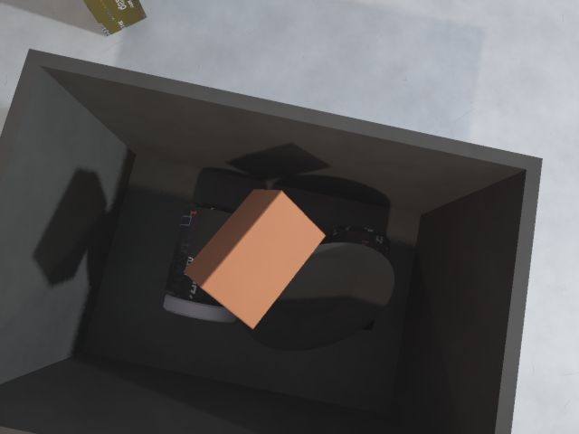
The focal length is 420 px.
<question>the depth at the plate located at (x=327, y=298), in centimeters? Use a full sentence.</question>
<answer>Along the camera's viewing axis, the plate located at (x=327, y=298) is 41.3 centimeters out.</answer>
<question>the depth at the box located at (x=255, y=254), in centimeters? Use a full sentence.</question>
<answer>Along the camera's viewing axis, the box located at (x=255, y=254) is 29.0 centimeters out.</answer>
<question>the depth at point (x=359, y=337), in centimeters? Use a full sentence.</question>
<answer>Along the camera's viewing axis, point (x=359, y=337) is 49.3 centimeters out.</answer>
